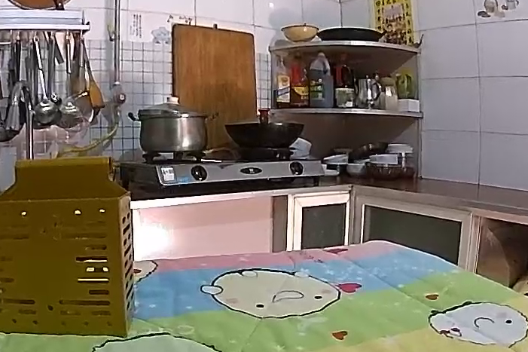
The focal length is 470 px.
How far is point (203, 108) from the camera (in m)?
2.04
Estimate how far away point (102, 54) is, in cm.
178.8
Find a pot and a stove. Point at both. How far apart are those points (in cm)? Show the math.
Pot: pixel (169, 129), depth ≈ 158.1 cm
Stove: pixel (161, 176), depth ≈ 145.8 cm
Difference across the image ≈ 17.9 cm
Depth difference = 158.1 − 145.8 = 12.3 cm
Total distance = √(difference across the image² + depth difference²) = √(17.9² + 12.3²) = 21.7 cm
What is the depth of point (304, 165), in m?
1.74
